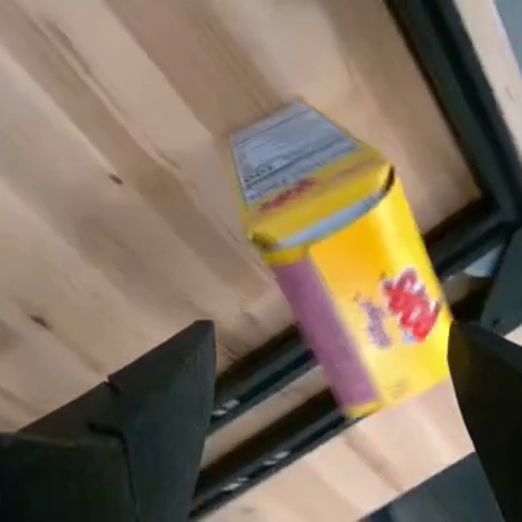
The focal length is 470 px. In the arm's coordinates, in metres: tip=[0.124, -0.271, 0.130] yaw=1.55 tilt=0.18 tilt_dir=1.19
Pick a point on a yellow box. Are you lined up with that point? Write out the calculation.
Yellow box: pixel (330, 224)
Where the gripper would land: (328, 313)
Offset right in the image: about 0.000 m
Offset up in the image: about 0.024 m
Image right, in the arm's axes = (cos(yaw), sin(yaw)) = (cos(1.55), sin(1.55)) = (0.021, 1.000)
Image up, in the arm's axes = (-sin(yaw), cos(yaw)) = (-1.000, 0.021)
Move = offset right * image right + offset up * image up = 0.000 * (0.021, 1.000) + 0.024 * (-1.000, 0.021) = (-0.024, 0.001) m
Goal = tip + move = (0.124, -0.271) + (-0.024, 0.001) = (0.100, -0.270) m
Distance to move = sqrt((-0.024)^2 + 0.001^2) = 0.024 m
Lined up (within 0.02 m)? 0.024 >= 0.02, so no
